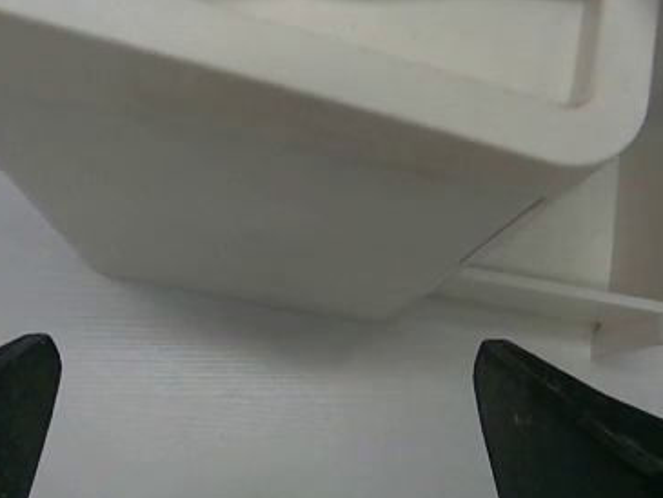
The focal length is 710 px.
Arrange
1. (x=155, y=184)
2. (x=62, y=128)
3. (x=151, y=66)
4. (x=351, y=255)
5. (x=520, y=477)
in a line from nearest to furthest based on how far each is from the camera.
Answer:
(x=520, y=477)
(x=151, y=66)
(x=62, y=128)
(x=155, y=184)
(x=351, y=255)

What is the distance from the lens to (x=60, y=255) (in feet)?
1.292

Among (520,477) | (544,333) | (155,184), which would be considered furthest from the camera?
(544,333)

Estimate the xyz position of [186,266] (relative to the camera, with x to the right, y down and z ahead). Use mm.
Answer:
(-70, 8, 340)

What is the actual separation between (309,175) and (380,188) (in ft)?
0.066

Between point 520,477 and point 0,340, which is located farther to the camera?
point 0,340

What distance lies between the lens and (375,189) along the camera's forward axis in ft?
0.666

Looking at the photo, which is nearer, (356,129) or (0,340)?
(356,129)

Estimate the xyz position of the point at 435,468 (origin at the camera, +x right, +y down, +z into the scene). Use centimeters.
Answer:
(5.7, 12.0, 39.0)

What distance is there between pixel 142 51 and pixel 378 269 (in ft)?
0.517

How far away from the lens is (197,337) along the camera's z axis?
0.392 metres

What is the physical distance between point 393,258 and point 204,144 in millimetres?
101

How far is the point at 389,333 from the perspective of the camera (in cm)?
40.5

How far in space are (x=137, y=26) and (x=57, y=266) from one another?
27.2cm

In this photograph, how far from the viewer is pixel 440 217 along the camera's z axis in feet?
0.706

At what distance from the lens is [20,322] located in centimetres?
38.2

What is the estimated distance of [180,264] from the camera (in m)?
0.338

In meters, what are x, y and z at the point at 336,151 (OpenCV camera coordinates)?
(0.001, -0.025, 0.183)

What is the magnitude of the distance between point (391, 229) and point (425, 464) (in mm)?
201

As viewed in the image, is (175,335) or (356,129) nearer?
(356,129)

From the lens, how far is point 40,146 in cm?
21.9

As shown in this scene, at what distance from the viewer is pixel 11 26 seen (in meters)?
0.151

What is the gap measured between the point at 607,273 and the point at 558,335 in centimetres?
5.1
